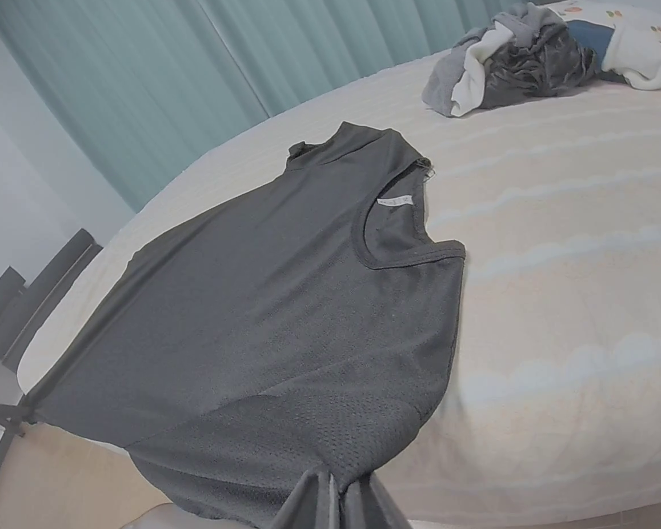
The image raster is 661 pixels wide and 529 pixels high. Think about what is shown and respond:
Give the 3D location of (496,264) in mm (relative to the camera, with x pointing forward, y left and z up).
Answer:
(179, -107, 2)

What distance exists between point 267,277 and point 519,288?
0.674ft

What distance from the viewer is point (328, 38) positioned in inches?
55.78

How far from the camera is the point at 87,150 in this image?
2.084m

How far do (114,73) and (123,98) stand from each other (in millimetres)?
197

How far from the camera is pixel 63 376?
35.9 centimetres

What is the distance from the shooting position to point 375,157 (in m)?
0.370

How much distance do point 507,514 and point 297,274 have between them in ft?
0.818

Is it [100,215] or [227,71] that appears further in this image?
[100,215]

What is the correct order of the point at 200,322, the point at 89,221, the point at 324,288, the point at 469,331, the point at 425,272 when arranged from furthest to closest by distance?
the point at 89,221 → the point at 200,322 → the point at 324,288 → the point at 425,272 → the point at 469,331

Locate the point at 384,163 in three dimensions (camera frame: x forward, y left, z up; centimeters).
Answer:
(33.7, -6.2, 11.7)

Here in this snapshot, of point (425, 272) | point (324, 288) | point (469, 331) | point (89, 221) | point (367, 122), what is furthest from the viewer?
point (89, 221)

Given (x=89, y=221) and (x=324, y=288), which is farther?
(x=89, y=221)

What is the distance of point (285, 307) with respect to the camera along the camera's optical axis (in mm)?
231

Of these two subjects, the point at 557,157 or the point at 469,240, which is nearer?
the point at 469,240

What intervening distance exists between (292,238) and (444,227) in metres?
0.151

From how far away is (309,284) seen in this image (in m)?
0.239

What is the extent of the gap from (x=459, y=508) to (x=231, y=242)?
14.49 inches

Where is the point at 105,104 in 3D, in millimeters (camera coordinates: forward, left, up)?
(1802, 1662, 1265)

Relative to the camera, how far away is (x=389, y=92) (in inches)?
28.53

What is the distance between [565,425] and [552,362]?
1.27 inches

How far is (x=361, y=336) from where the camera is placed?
0.176 meters

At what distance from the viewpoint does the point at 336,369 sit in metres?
0.158
